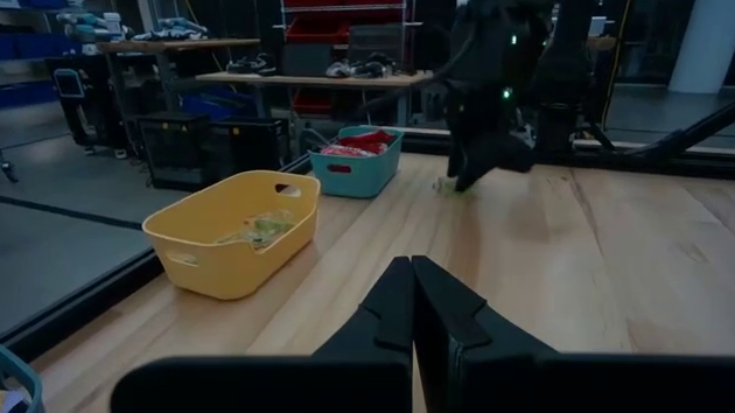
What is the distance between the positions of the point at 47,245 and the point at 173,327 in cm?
237.7

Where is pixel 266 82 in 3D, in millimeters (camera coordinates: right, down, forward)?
(-668, -823, 2505)

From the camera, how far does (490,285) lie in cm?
32.2

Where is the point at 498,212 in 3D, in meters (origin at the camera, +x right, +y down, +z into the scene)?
(0.156, 0.008, 0.448)

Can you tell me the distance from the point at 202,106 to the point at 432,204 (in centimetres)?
304.9

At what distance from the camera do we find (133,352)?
0.259 m

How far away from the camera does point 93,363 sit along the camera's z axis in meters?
0.251

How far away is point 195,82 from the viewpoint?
10.228 feet

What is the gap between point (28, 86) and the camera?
3.802 m

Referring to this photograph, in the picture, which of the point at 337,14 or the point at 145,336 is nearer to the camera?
the point at 145,336

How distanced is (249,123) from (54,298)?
134.7cm

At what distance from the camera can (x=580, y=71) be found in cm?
52.9

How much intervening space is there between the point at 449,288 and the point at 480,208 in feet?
1.312

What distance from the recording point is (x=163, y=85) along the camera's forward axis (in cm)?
310.9

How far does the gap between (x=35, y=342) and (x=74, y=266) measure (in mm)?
2006

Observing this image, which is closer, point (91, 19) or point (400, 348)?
point (400, 348)

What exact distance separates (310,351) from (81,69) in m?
4.025

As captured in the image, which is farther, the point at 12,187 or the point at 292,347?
the point at 12,187

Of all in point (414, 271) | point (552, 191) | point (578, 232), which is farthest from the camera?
point (552, 191)

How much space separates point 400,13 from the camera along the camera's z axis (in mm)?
3183

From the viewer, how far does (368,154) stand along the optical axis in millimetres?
505

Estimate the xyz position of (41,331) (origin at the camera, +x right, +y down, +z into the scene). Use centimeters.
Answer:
(-22.6, 8.7, 26.0)

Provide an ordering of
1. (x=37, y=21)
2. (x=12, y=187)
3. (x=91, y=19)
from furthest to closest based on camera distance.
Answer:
1. (x=37, y=21)
2. (x=91, y=19)
3. (x=12, y=187)
